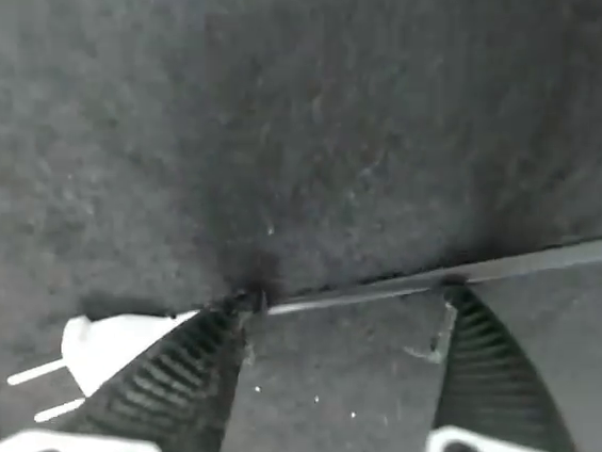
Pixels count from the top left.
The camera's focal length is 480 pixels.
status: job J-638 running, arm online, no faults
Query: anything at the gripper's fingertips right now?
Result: Yes, both fingertips are at the cord of a white plug.
Query: Guess how far the plug at (110,348) is from the lens.
Result: 117 millimeters
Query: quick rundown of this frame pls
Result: Two dark ribbed gripper fingers reach in from the bottom to the cord of a white two-pin plug on a dark grey surface.
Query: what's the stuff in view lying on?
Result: On a dark grey surface
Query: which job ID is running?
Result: The running job is J-638.
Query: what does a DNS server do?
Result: It translates domain names into IP addresses.
Query: Let me know the depth of point (482,316).
Result: 110 millimeters
Query: Work out how far point (353,31) is from the camera's viewpoint.
Result: 78 millimeters
